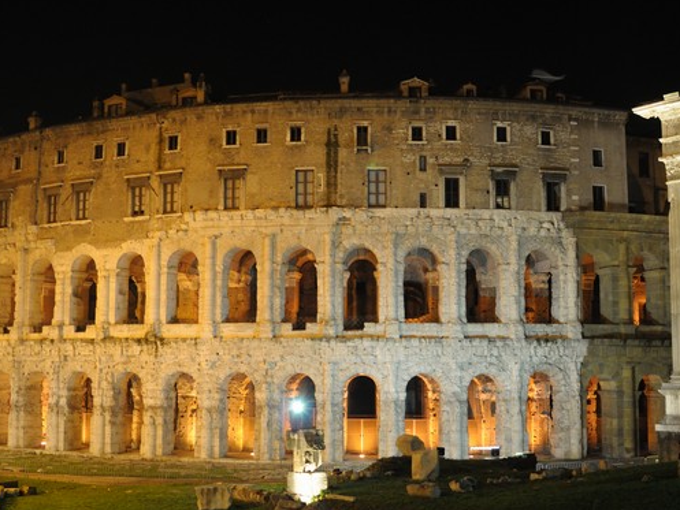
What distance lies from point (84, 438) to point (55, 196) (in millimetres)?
12355

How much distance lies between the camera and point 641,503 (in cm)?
1636

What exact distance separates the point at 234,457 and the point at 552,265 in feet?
54.5

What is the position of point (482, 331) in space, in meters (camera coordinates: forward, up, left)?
(37.83, -3.33, -6.18)

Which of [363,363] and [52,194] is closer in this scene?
[363,363]

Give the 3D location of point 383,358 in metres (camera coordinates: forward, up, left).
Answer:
(37.15, -4.45, -1.87)

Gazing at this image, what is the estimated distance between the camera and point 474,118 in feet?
128

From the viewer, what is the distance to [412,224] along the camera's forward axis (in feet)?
125

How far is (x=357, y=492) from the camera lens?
76.1ft

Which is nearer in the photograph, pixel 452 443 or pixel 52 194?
pixel 452 443

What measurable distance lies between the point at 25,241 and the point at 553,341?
87.6ft

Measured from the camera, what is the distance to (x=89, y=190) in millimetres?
42662

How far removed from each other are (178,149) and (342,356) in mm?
12354

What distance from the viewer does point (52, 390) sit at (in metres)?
42.5

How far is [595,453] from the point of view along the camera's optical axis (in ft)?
131

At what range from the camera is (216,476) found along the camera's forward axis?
3473cm

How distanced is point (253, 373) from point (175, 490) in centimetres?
840

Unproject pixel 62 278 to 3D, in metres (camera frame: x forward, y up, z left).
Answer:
(43.18, -1.16, 13.78)

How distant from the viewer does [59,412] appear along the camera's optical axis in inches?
1658

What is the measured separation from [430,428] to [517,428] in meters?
4.18
